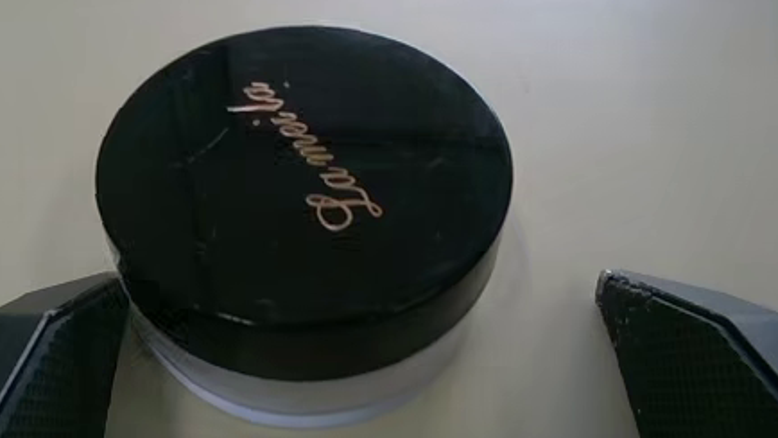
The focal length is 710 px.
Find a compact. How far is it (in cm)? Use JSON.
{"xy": [305, 182], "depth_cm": 8.4}
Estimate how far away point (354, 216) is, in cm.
8.1
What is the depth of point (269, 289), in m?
0.07
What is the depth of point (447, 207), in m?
0.08
